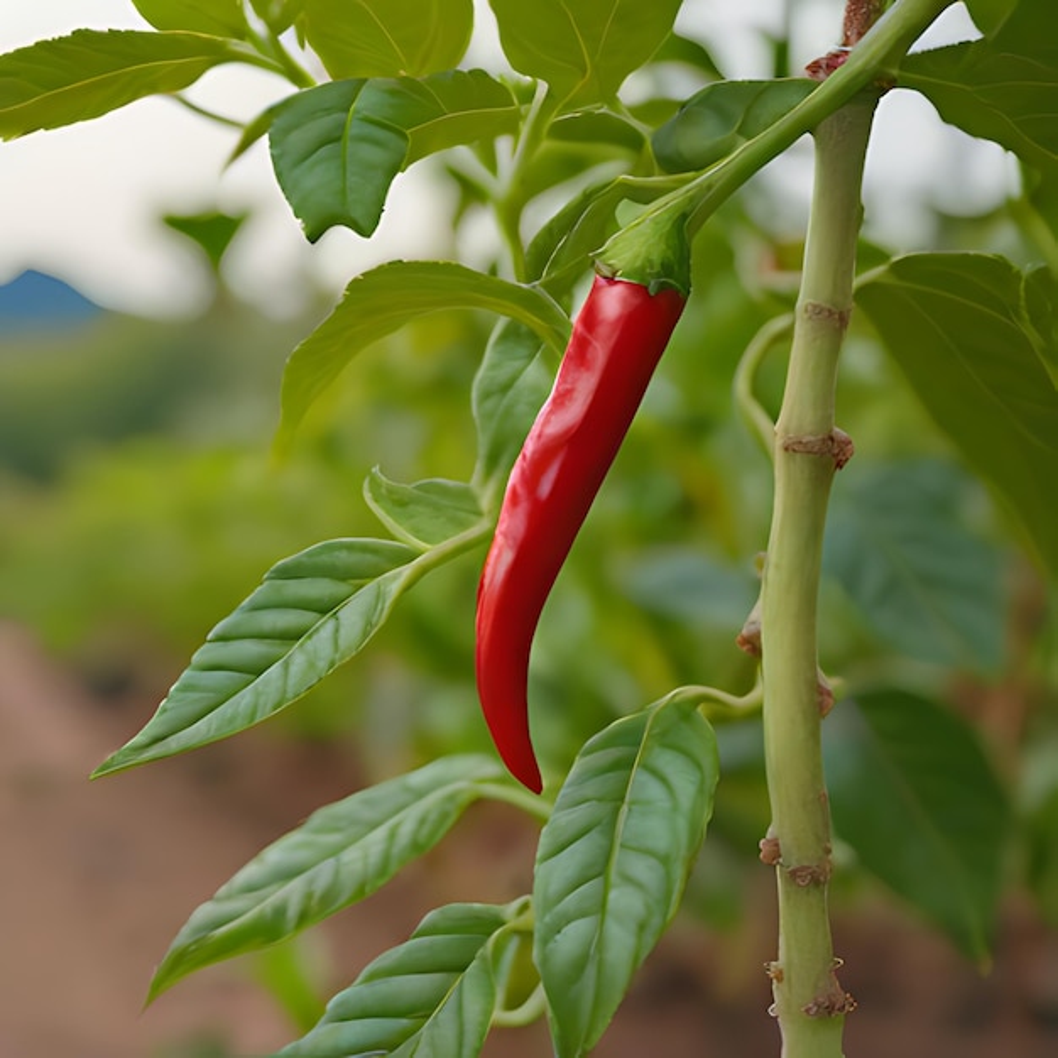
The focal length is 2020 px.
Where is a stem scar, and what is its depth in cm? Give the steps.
Location: (823, 447)
Endpoints: (783, 441), (854, 448)
Span in pixels = √((854 − 783)² + (448 − 441)²) = 71 px
True span ≈ 1.4 cm
Depth = focal length × true span / span in pixels = 2020 × 1.4 / 71 = 39.8 cm
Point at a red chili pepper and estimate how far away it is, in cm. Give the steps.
Location: (563, 490)
Endpoints: (507, 764), (629, 283)
Span in pixels = √((629 − 507)² + (764 − 283)²) = 496 px
True span ≈ 9.5 cm
Depth = focal length × true span / span in pixels = 2020 × 9.5 / 496 = 38.7 cm
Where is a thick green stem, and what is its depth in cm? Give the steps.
Location: (795, 600)
Endpoints: (788, 1053), (835, 114)
Span in pixels = √((835 − 788)² + (1053 − 114)²) = 940 px
True span ≈ 18.4 cm
Depth = focal length × true span / span in pixels = 2020 × 18.4 / 940 = 39.5 cm
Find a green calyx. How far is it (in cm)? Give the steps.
Location: (651, 250)
Endpoints: (597, 271), (688, 239)
Span in pixels = √((688 − 597)² + (271 − 239)²) = 96 px
True span ≈ 1.8 cm
Depth = focal length × true span / span in pixels = 2020 × 1.8 / 96 = 37.9 cm
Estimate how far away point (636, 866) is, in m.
0.380
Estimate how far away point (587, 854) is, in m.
0.386
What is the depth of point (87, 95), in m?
0.408
